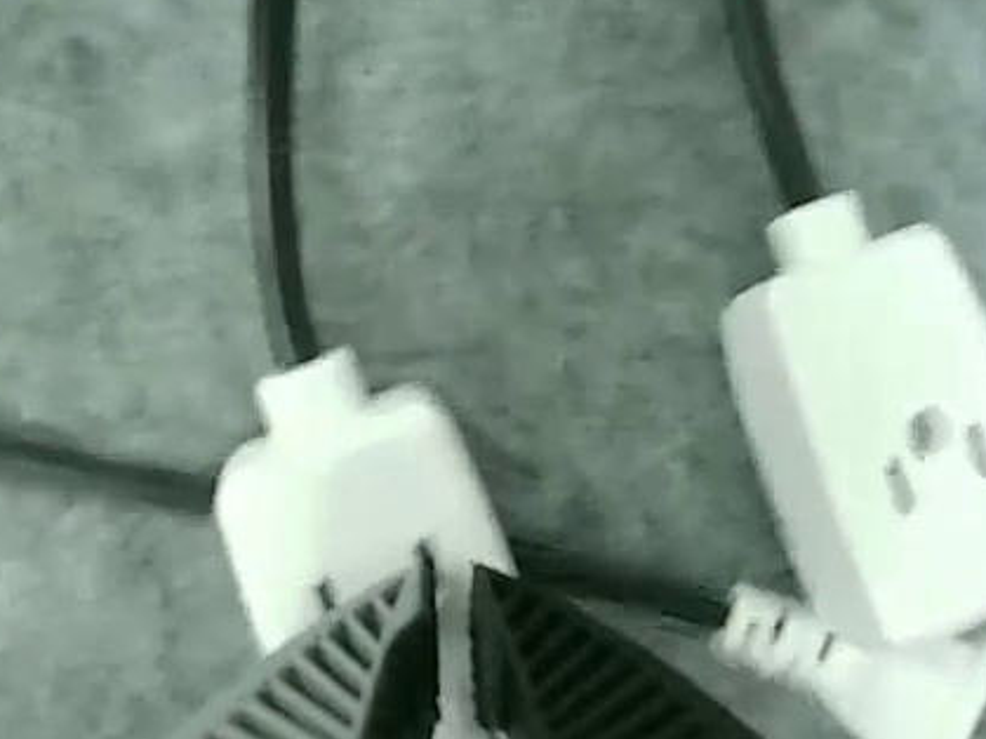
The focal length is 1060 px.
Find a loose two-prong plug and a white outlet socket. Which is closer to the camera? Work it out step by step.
Loose two-prong plug: at (876, 678), depth: about 14.8 cm
White outlet socket: at (356, 514), depth: about 12.7 cm
Compare the depths: 12.7 < 14.8
Closer to the camera: white outlet socket
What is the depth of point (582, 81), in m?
0.141
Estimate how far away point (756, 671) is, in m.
0.155
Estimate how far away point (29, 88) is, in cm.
12.7
